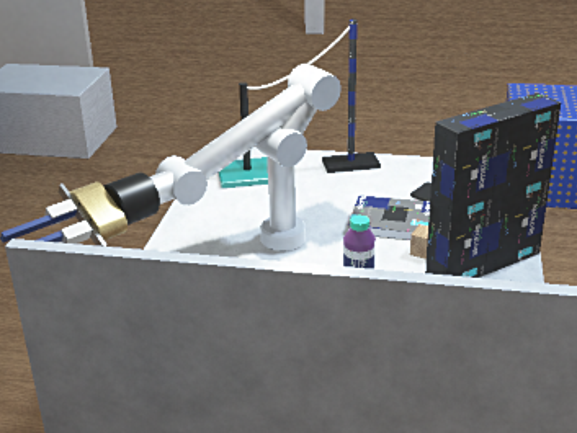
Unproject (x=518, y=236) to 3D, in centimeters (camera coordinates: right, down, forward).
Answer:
(39.3, 3.3, 146.6)

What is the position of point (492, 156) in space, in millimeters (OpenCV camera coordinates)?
(320, -95, 1345)

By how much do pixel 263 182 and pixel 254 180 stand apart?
21 millimetres

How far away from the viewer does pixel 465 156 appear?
1.312m

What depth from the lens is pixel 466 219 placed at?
54.20 inches

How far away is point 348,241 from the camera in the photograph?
1410 millimetres

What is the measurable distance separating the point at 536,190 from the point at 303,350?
58.3 cm

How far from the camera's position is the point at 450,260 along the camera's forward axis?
1398mm

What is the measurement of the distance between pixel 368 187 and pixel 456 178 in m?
0.441

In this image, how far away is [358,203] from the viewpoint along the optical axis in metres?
1.656

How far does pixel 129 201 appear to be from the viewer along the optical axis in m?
1.345

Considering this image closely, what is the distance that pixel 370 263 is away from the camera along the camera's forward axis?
1426mm

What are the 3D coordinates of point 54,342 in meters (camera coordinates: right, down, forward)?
(-0.313, 0.169, 1.140)

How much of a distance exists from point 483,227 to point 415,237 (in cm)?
13.6

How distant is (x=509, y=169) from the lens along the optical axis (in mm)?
1379

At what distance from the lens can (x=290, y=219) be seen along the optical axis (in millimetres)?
1533
